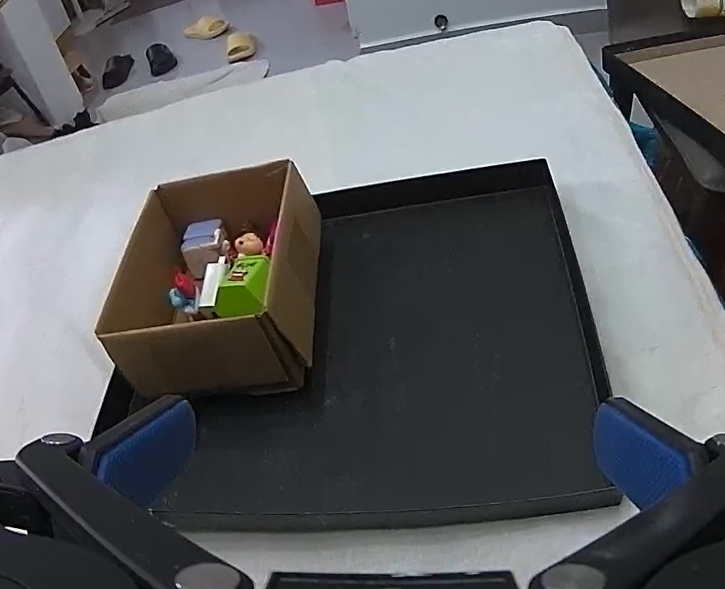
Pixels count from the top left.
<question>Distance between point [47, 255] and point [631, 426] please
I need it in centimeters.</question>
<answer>80.4 centimeters</answer>
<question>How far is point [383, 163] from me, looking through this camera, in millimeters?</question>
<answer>710 millimeters</answer>
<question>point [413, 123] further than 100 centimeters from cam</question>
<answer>no</answer>
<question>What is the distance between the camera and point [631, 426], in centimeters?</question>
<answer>10.8 centimeters</answer>
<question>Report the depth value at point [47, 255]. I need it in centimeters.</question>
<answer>75.7 centimeters</answer>
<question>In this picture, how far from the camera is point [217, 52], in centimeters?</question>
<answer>220.2 centimeters</answer>
